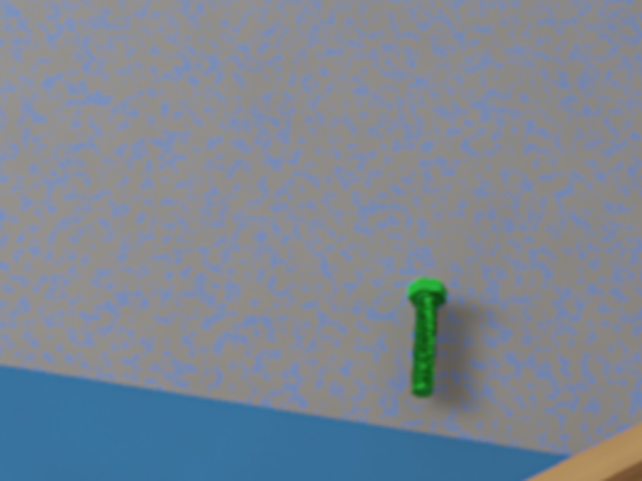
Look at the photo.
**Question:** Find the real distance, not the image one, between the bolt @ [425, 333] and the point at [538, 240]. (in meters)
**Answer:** It comes to 0.043 meters.

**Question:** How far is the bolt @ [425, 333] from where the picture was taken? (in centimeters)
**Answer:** 27.3 centimeters from the camera.

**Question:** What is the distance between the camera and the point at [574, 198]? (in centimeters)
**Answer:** Somewhere near 30.6 centimeters.

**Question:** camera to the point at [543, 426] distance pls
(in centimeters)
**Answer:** Roughly 26.9 centimeters from the viewpoint.

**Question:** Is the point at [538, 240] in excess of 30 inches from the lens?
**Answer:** nope

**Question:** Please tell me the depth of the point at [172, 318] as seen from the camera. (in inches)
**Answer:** Close to 10.9 inches.

